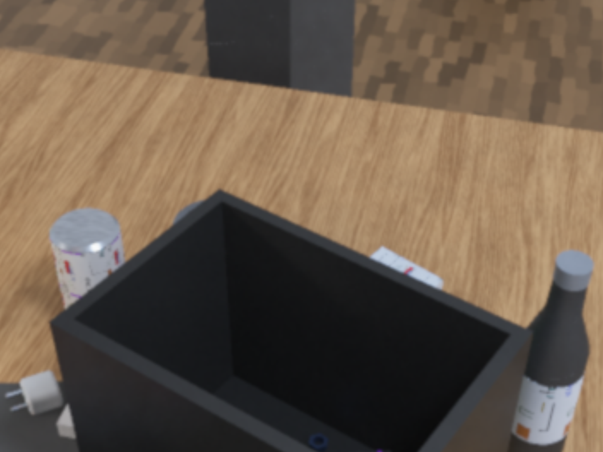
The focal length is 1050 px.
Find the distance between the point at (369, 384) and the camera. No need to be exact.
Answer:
Roughly 91 cm
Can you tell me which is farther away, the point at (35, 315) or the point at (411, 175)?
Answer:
The point at (411, 175)
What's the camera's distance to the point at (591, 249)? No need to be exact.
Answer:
Roughly 119 cm
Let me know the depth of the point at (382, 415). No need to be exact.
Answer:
Roughly 93 cm
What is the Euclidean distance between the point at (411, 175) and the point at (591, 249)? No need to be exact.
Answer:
Roughly 24 cm
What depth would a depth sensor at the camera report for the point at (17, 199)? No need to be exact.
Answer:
Roughly 126 cm
